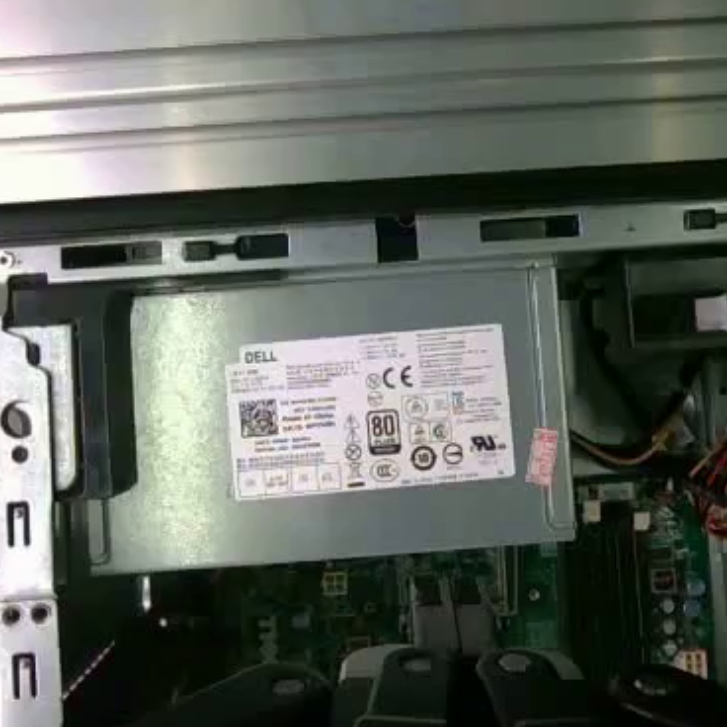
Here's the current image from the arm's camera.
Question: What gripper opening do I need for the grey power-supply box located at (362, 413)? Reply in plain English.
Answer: A gripper closing on the grey power-supply box located at (362, 413) needs an opening of about 7.7 centimetres.

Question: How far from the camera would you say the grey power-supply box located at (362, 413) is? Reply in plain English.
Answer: Relative to the camera, the grey power-supply box located at (362, 413) sits at a depth of 21.5 centimetres.

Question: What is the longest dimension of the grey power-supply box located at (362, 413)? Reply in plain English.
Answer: The actual length of the grey power-supply box located at (362, 413) is close to 11.8 centimetres.

